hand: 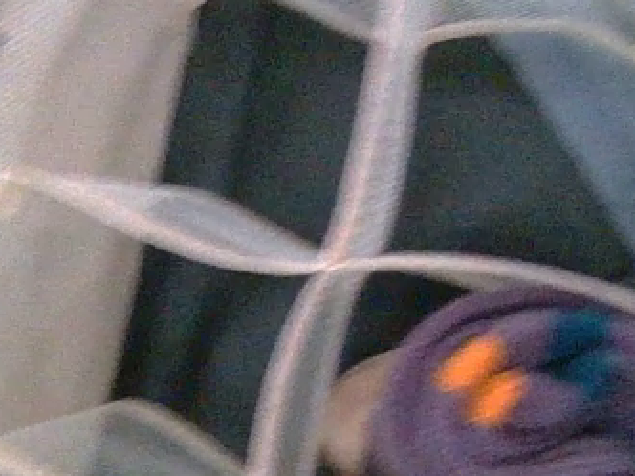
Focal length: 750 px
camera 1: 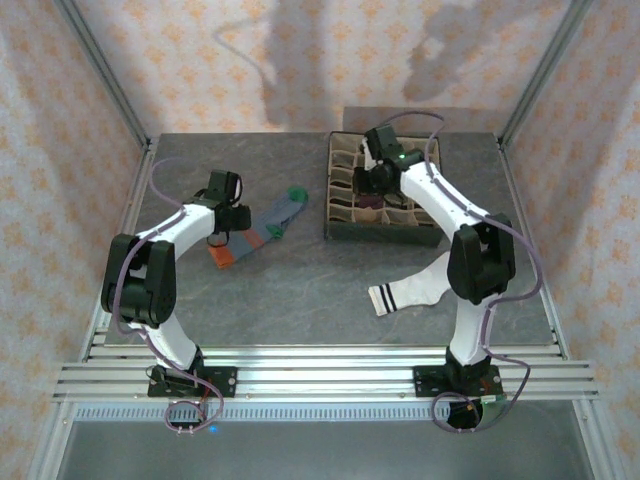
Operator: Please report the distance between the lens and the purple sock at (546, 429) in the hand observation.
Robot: 132 mm
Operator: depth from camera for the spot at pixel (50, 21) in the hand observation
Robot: 159 mm
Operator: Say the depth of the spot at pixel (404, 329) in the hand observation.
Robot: 222 mm
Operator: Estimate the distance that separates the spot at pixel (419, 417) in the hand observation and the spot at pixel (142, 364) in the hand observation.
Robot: 121 mm
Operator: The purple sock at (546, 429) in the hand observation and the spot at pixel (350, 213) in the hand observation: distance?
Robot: 104 mm
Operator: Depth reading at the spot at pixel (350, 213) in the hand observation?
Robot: 223 mm
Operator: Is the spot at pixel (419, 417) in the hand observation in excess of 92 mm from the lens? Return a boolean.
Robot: true
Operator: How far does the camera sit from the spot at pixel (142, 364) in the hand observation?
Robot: 233 mm
